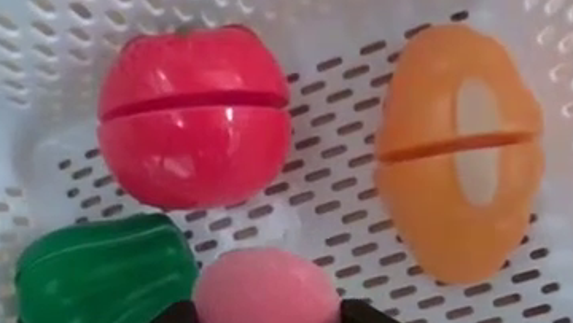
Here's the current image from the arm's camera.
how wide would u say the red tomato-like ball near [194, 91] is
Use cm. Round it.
5
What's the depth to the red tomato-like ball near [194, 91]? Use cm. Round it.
12
